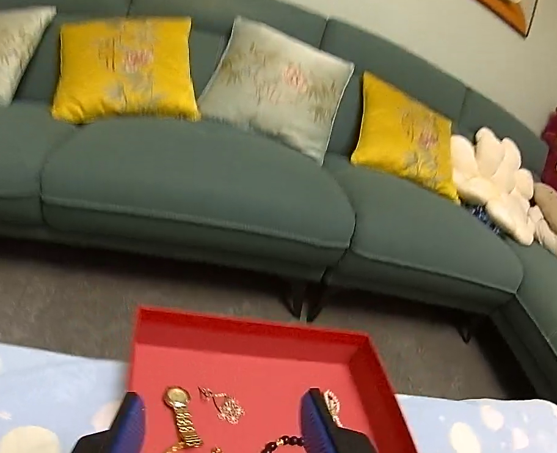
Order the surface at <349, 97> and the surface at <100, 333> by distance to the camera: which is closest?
surface at <100, 333>
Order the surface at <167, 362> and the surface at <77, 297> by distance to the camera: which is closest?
surface at <167, 362>
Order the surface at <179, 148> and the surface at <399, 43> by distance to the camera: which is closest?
surface at <179, 148>
